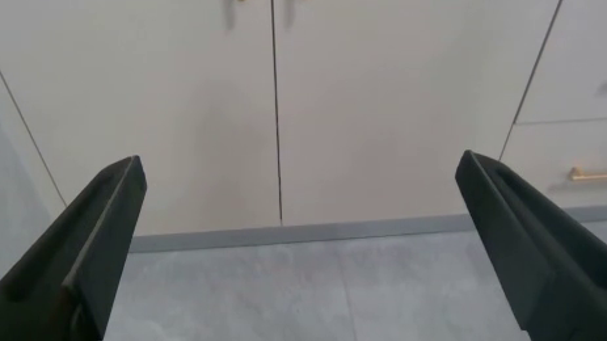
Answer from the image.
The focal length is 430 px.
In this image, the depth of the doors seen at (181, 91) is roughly 61 centimeters.
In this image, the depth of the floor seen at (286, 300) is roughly 84 centimeters.
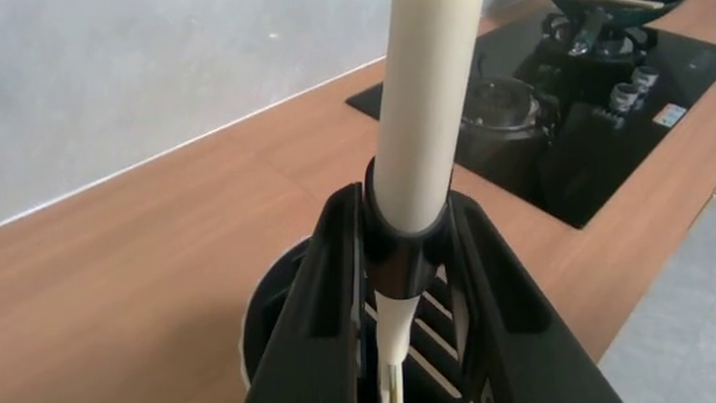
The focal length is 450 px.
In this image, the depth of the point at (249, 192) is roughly 54 centimeters.
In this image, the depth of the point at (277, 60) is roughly 67 centimeters.
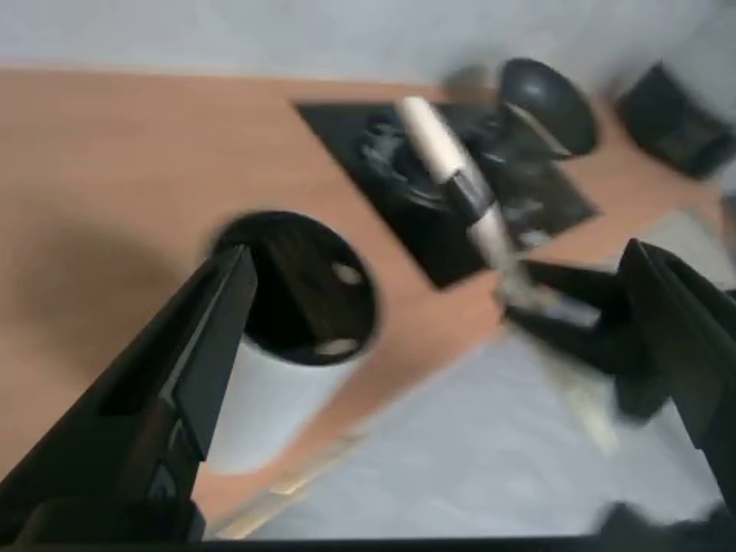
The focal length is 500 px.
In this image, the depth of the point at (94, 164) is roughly 54 centimeters.
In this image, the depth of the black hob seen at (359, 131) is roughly 83 centimeters.
